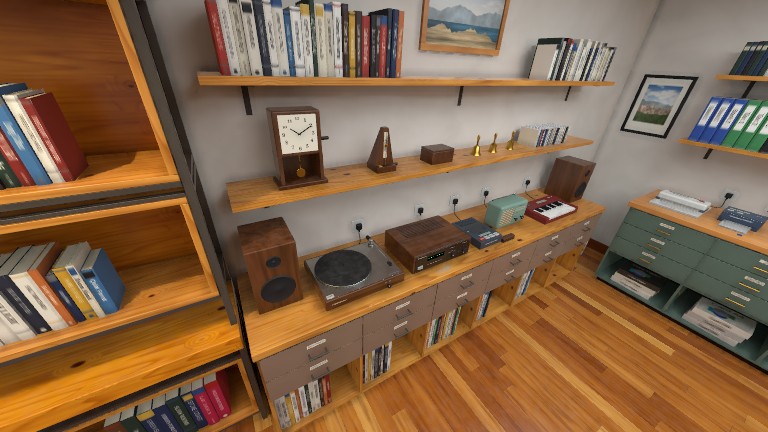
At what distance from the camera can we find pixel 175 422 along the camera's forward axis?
4.238 ft

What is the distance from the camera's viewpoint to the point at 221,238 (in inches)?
52.21

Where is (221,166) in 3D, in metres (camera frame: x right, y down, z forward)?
(-0.703, -0.214, 1.190)

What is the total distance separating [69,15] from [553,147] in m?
2.489

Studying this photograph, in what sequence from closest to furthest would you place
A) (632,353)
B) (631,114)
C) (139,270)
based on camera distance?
(139,270) → (632,353) → (631,114)

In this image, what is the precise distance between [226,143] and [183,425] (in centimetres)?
136.2

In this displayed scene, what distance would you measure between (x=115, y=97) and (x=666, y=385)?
329.4 cm

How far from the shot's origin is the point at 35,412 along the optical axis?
86.7cm

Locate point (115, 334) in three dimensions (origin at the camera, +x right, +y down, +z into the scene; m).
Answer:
(-1.090, 0.481, 1.115)

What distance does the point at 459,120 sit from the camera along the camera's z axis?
177.2cm

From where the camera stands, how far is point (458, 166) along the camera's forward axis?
1.577 m

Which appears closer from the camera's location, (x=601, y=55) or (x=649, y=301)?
(x=601, y=55)

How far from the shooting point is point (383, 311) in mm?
1372

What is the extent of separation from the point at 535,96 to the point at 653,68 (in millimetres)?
1404

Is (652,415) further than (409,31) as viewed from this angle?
Yes

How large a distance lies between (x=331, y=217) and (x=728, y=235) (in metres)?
2.691

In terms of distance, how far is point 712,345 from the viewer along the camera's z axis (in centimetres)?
211.9

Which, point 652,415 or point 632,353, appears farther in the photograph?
point 632,353

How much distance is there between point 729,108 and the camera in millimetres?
1971

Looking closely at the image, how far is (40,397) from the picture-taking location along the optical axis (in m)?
0.905

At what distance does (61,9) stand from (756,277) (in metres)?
3.688

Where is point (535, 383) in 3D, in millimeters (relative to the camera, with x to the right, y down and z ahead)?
(995, 1101, 1806)

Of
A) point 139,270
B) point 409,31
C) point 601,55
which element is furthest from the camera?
point 601,55
